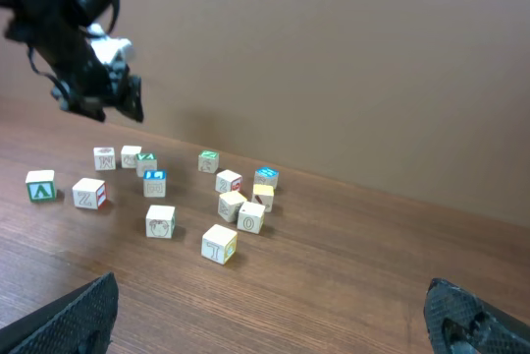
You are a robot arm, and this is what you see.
Query: Tell me if the cream oval-marked cube at (217, 247) would slide into a 0.05 metres opening without touching the sides.
Result: yes
Query: Depth reading at the cream oval-marked cube at (217, 247)? Answer in a sentence.
Result: From the lens, the cream oval-marked cube at (217, 247) is about 0.358 metres away.
Query: Could you estimate how far the small wooden cube at (40, 178) is from the camera? Answer in a sentence.
Result: Measured from the camera, the small wooden cube at (40, 178) is 0.419 metres away.
